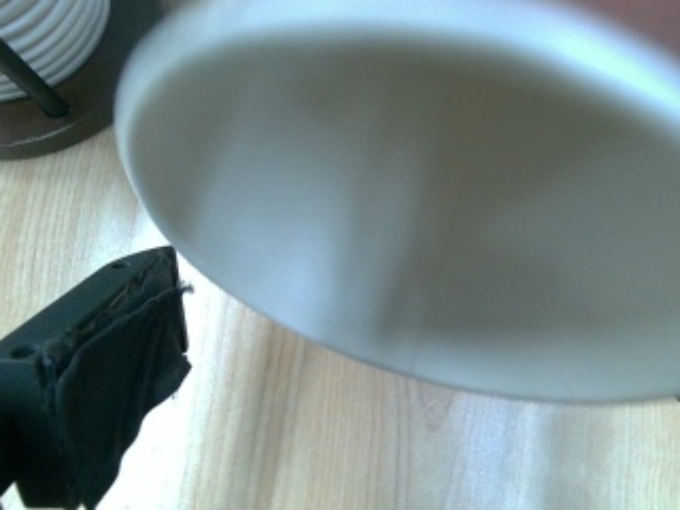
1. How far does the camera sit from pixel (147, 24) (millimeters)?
around 168 millimeters
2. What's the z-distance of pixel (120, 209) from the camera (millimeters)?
around 168 millimeters
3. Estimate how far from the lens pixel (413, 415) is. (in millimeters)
around 167 millimeters
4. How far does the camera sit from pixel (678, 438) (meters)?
around 0.176 meters
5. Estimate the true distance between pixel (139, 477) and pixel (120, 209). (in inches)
around 3.6 inches
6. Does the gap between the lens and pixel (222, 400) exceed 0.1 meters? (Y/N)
Y
